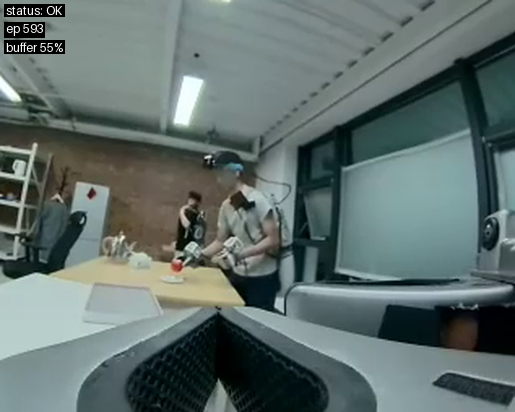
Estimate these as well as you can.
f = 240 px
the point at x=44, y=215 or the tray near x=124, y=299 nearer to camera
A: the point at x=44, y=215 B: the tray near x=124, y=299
B
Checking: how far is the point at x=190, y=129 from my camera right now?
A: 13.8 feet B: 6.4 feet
A
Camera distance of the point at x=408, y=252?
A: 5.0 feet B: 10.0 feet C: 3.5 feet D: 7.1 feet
D
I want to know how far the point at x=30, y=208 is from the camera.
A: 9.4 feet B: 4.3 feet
A
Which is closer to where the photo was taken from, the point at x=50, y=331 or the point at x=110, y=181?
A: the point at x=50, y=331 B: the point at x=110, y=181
A
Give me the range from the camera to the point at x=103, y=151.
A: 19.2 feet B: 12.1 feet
B
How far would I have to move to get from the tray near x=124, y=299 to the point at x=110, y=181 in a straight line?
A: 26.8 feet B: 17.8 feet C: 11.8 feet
C
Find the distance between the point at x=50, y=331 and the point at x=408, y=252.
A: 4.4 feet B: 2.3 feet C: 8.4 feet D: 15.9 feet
C
